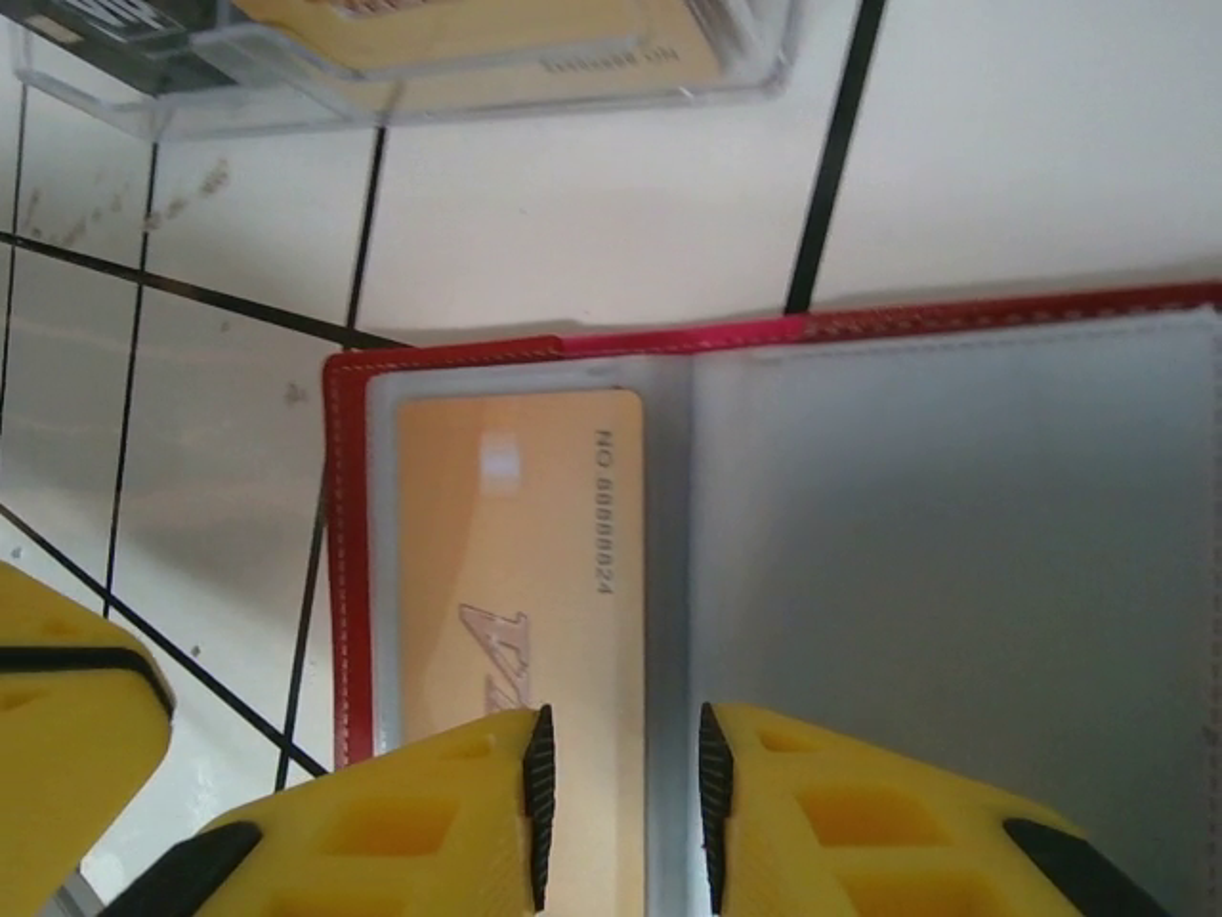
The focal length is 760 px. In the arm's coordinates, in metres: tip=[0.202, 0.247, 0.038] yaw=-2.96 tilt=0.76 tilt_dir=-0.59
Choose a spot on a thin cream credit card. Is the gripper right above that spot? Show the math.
Thin cream credit card: pixel (520, 486)
Spot straight below the gripper: (693, 712)
Gap right in the picture: about -0.030 m
Gap up in the picture: about 0.033 m
Picture right, in the arm's axes = (cos(yaw), sin(yaw)) = (cos(-2.96), sin(-2.96)) = (-0.984, -0.181)
Picture up, in the arm's axes = (-sin(yaw), cos(yaw)) = (0.181, -0.984)
Move = gap right * picture right + gap up * picture up = -0.030 * (-0.984, -0.181) + 0.033 * (0.181, -0.984) = (0.035, -0.027) m
Target = tip + move = (0.202, 0.247) + (0.035, -0.027) = (0.237, 0.220) m
Length of the move = sqrt(0.035^2 + (-0.027)^2) = 0.044 m
Lined up (within 0.02 m)? 0.044 >= 0.02, so no
